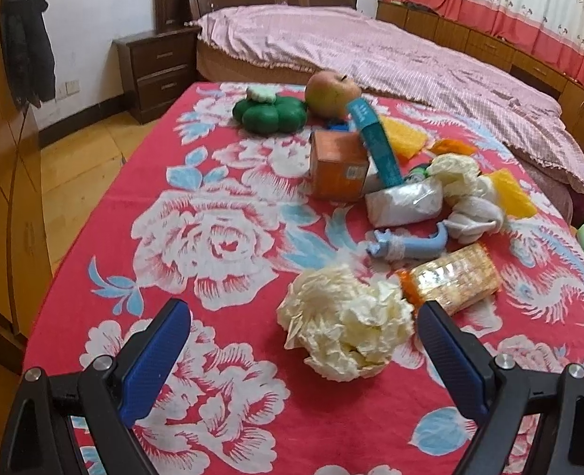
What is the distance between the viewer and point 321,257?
212 millimetres

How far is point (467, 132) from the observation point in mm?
410

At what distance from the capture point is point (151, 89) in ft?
4.318

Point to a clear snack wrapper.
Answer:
(455,278)

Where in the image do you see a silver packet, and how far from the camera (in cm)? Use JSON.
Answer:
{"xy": [403, 200], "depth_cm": 21.9}

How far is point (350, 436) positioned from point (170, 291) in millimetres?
144

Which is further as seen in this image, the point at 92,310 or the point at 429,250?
the point at 429,250

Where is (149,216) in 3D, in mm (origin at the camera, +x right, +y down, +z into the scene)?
(-122, -16, 227)

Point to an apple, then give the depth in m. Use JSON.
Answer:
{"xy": [329, 93], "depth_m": 0.324}

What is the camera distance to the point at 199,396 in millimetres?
139

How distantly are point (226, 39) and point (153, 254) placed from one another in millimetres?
1420

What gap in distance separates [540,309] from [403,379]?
0.509 ft

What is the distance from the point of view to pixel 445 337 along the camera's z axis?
0.280ft

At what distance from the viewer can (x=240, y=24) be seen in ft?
4.025

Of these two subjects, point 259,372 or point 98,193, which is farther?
point 98,193

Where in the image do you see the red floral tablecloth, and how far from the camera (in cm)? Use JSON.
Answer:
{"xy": [196, 233], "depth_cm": 21.8}

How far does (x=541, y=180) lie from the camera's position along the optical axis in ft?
1.849

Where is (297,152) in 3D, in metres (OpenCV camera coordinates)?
(0.006, -0.091, 0.303)

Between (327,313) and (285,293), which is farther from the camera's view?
(285,293)

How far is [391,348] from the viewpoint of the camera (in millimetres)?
130

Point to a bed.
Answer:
[380,55]

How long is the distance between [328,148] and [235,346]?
169 millimetres

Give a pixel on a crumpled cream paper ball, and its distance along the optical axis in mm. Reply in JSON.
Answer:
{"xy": [346, 323], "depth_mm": 133}
